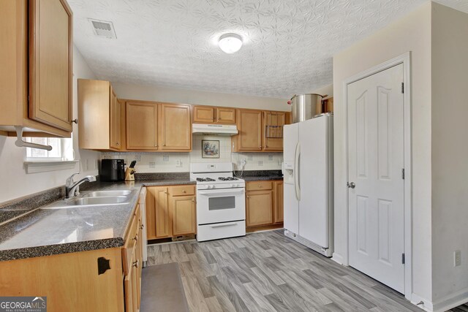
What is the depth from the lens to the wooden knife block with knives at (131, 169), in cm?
331.8
